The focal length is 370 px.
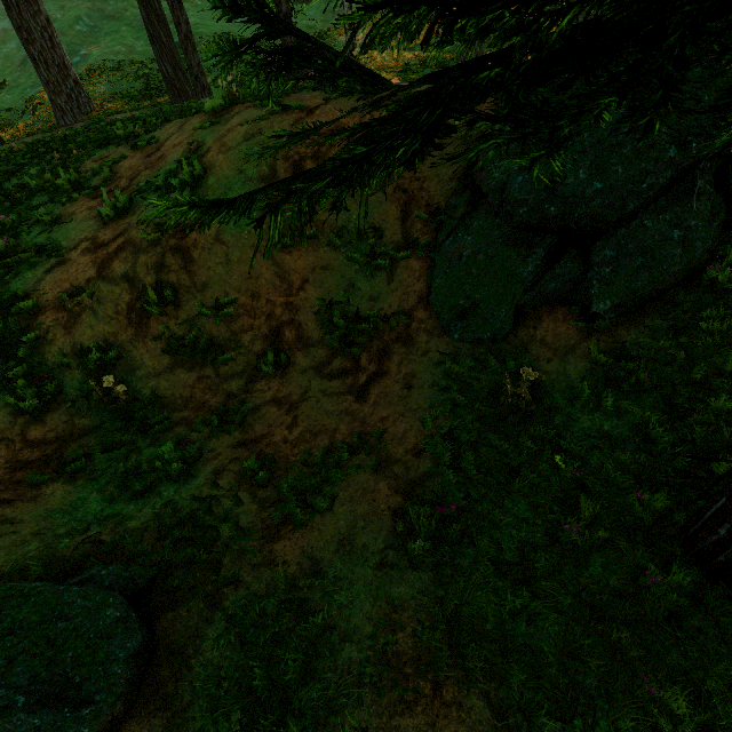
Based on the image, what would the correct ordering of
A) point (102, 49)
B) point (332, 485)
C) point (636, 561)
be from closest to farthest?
1. point (636, 561)
2. point (332, 485)
3. point (102, 49)

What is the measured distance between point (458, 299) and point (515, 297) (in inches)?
35.8

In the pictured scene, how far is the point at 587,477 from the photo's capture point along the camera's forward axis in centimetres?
415

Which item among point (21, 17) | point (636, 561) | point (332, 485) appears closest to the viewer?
point (636, 561)

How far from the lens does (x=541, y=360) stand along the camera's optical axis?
18.0 ft

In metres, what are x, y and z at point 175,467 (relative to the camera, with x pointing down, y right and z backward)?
(1.33, -2.51, -4.82)

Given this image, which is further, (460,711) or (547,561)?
(547,561)

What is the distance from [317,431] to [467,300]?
328 centimetres

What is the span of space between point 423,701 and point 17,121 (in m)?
36.8

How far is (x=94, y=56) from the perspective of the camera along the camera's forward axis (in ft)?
91.0

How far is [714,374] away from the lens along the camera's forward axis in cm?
452

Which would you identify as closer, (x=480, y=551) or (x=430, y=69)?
(x=480, y=551)

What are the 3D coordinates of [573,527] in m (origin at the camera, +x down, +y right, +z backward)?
(1.60, 2.05, -3.62)

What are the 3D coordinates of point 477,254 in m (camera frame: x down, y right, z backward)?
(-1.91, 1.91, -6.26)

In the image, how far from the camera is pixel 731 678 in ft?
8.54

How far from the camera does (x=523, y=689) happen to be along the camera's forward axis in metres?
2.74

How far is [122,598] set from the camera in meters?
3.31

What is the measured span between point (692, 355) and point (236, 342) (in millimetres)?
7080

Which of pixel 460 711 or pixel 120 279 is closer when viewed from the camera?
pixel 460 711

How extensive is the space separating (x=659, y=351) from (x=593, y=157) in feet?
9.49

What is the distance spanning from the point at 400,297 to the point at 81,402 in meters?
5.84

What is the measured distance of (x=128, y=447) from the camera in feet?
18.1

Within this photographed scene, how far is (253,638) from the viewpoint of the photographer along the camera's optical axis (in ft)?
10.5
